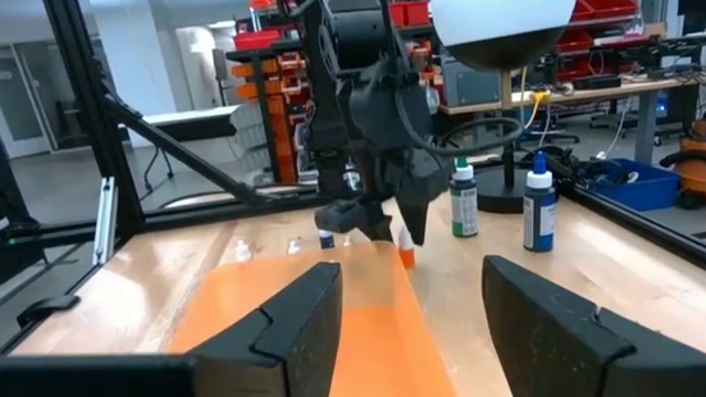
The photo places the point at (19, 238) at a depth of 0.8 meters.
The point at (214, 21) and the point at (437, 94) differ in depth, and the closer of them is the point at (437, 94).
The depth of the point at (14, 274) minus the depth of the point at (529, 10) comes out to 2.3 meters.
